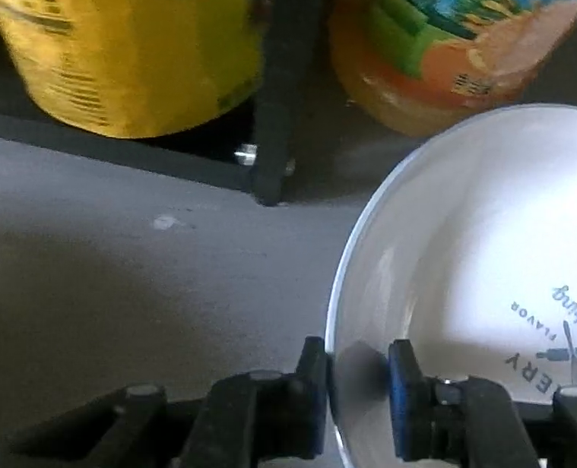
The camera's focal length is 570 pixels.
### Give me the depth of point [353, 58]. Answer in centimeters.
19.3 centimeters from the camera.

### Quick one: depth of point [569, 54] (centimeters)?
It's about 24.9 centimeters away.

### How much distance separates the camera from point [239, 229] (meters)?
I'd estimate 0.205 meters.

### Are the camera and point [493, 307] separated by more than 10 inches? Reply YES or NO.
NO

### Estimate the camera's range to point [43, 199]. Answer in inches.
Roughly 7.9 inches from the viewpoint.

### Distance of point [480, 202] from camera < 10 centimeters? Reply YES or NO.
NO

